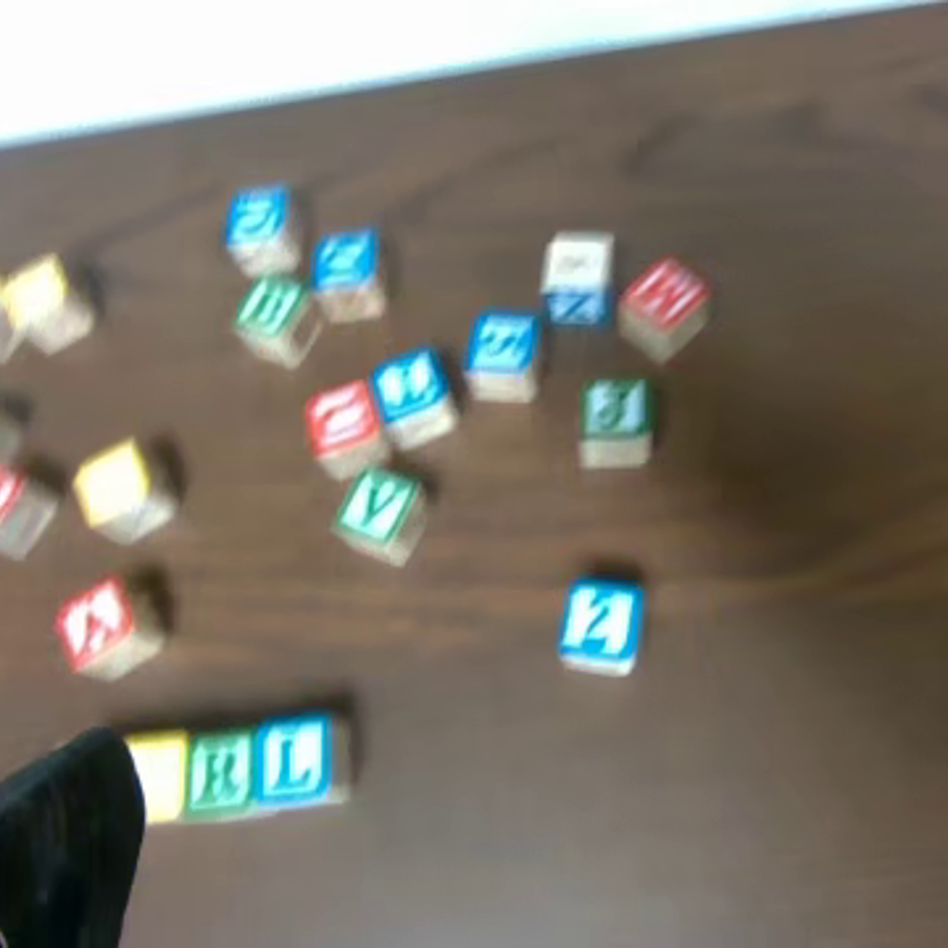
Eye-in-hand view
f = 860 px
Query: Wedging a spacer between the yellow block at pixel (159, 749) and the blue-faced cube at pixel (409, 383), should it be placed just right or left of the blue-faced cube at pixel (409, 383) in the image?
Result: left
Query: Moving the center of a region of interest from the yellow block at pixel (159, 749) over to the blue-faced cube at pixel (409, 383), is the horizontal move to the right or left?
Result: right
